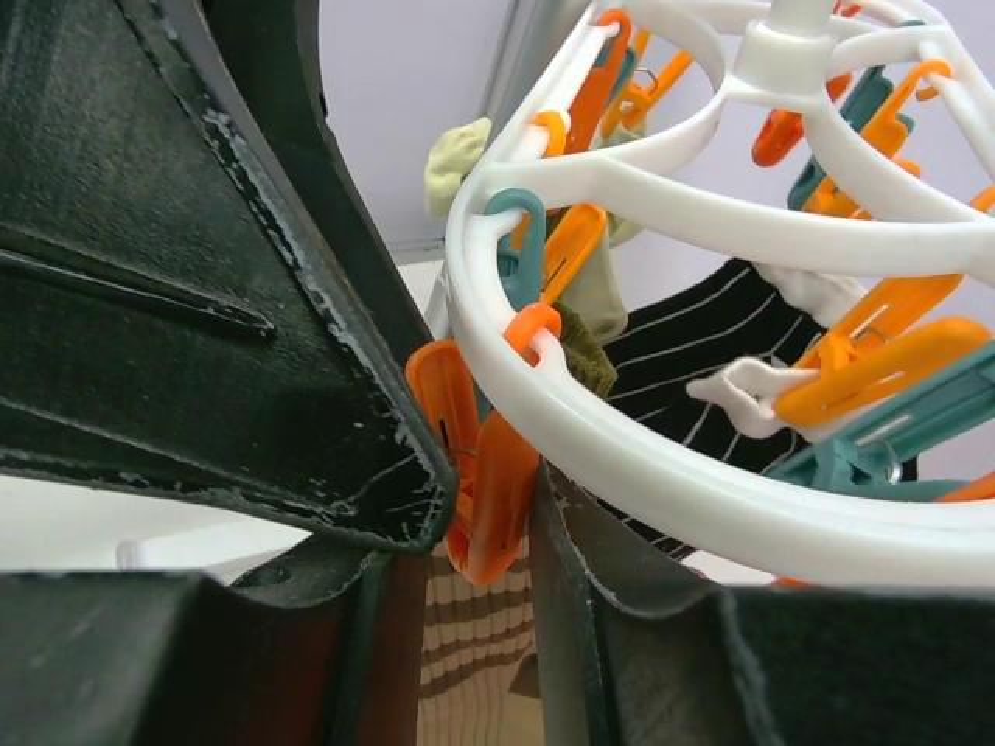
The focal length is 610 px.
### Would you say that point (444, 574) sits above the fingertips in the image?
No.

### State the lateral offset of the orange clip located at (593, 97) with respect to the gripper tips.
Right by 3.5 centimeters.

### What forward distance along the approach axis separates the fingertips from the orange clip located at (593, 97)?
Approx. 12.5 centimeters.

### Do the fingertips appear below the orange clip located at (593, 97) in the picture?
Yes.

